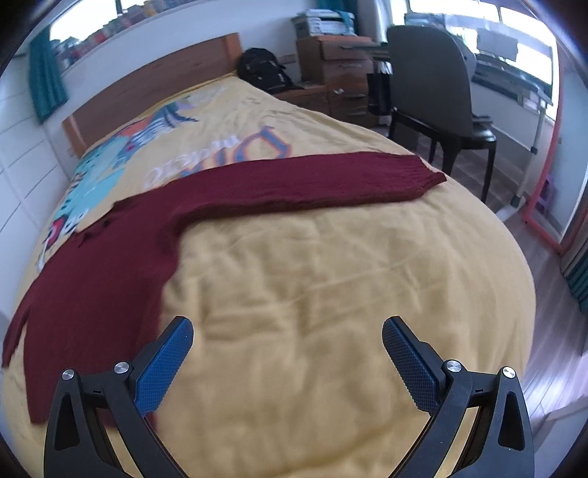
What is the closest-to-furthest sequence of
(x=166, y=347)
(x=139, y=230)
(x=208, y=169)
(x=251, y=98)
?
(x=166, y=347) → (x=139, y=230) → (x=208, y=169) → (x=251, y=98)

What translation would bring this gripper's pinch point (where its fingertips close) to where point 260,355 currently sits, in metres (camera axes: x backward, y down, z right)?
(-0.059, 0.057, -0.028)

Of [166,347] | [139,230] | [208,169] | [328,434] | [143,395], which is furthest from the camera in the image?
[208,169]

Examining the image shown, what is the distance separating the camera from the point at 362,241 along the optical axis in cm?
24.6

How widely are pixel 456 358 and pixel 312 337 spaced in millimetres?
133

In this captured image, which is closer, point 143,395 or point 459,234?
point 143,395

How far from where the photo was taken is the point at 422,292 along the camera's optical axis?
0.190m

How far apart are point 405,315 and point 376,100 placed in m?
1.614

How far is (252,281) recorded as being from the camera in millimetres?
237

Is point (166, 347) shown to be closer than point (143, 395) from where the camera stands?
No

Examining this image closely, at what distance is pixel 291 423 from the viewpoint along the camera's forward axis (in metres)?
0.145

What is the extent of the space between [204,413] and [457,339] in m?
0.235

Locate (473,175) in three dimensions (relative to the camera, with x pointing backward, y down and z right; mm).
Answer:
(-1087, -506, 1235)

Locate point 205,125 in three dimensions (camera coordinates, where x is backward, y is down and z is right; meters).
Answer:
(-0.733, -0.481, -0.324)

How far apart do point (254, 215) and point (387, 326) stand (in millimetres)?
233

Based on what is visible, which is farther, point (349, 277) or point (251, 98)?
point (251, 98)

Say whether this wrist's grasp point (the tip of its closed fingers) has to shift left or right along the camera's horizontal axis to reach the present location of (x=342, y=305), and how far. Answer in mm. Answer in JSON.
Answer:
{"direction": "right", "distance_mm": 48}

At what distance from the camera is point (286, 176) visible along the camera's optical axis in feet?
1.091

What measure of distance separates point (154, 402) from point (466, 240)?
12.45 inches

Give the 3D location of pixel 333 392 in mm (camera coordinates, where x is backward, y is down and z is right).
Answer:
(-156, 115, 36)

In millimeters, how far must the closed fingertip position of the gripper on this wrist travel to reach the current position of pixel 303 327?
79

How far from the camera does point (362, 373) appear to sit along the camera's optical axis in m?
0.160

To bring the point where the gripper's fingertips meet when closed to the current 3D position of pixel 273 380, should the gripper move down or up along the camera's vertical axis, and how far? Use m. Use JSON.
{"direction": "down", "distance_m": 0.075}

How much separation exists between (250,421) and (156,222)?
312 mm

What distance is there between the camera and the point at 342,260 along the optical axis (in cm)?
23.5

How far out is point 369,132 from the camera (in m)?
0.445

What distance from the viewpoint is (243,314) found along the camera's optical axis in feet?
0.705
